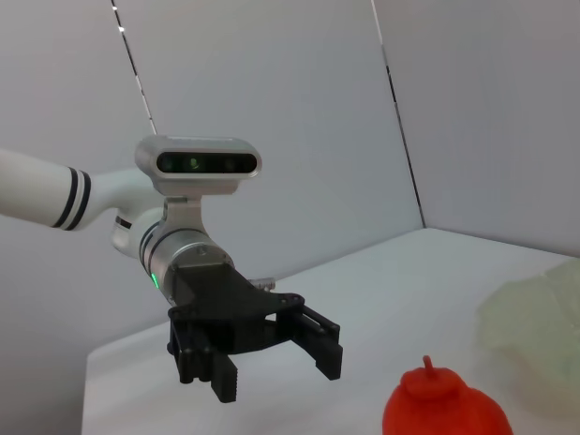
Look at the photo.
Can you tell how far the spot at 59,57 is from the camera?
Around 84.7 centimetres.

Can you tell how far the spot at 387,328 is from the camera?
Around 64.4 centimetres.

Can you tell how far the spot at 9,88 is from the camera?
Around 83.3 centimetres.

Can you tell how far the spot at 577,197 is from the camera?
Around 68.5 centimetres.

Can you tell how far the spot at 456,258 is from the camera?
Around 81.3 centimetres.

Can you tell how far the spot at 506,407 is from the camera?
Around 44.4 centimetres.

